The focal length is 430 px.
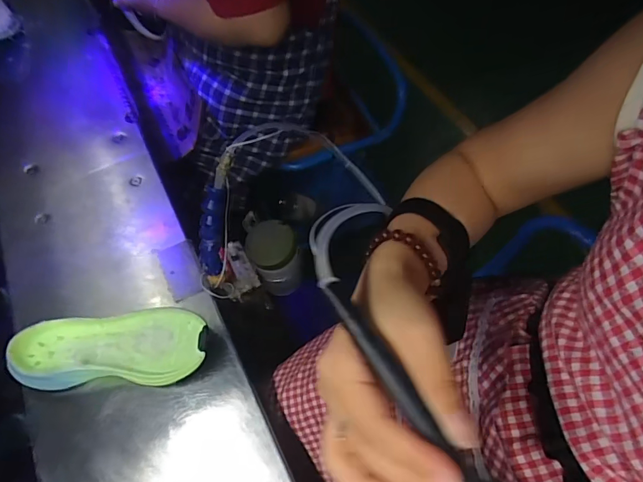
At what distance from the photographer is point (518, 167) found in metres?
0.307

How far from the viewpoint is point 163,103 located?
1.013 metres

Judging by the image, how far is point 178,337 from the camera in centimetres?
51.0

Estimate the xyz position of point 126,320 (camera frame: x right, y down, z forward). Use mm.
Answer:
(-241, 98, 533)

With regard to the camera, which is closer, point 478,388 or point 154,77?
point 478,388

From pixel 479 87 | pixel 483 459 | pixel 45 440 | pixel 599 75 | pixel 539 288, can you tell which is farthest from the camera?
pixel 479 87

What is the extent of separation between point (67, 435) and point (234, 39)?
1.873 feet

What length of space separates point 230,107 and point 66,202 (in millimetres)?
341

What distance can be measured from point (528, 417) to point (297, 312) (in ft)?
1.473

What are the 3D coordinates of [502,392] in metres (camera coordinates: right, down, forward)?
(0.152, 0.127, 0.355)

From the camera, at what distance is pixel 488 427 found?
0.342 metres

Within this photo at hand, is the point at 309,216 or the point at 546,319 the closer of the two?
the point at 546,319

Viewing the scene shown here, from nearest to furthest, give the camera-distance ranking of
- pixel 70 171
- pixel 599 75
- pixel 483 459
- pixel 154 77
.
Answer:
1. pixel 599 75
2. pixel 483 459
3. pixel 70 171
4. pixel 154 77

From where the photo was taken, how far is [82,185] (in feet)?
2.291

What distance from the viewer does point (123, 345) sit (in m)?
0.520

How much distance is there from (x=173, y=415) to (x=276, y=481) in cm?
13.8

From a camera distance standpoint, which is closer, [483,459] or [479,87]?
[483,459]

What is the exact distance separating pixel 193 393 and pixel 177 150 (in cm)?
56.7

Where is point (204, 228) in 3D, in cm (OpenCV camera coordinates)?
(-13.7, -1.5, 50.8)

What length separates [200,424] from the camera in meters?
0.484

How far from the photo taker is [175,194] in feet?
3.489

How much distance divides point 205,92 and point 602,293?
0.778 meters

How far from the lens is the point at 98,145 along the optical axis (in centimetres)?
75.3
